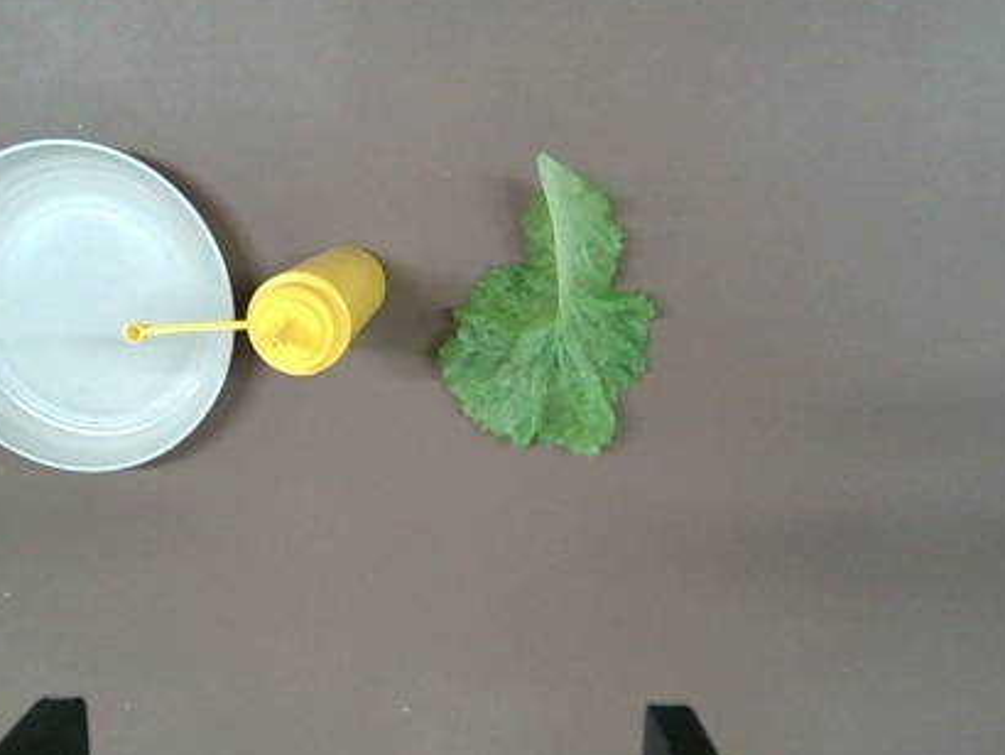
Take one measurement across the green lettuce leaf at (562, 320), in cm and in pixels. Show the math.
Real size ~ 14.2 cm
Endpoints: (501, 436), (617, 220)
Apparent size = sqrt((617 - 501)**2 + (436 - 220)**2) = 245 px
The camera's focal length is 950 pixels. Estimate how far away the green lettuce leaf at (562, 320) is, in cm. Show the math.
Depth = focal length * real size / apparent size = 950 * 14.2 / 245 = 55.1 cm
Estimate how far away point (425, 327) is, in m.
0.565
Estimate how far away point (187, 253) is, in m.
0.560
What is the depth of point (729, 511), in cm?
57.1
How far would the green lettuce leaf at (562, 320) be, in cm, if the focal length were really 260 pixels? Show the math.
Depth = focal length * real size / apparent size = 260 * 14.2 / 245 = 15.1 cm
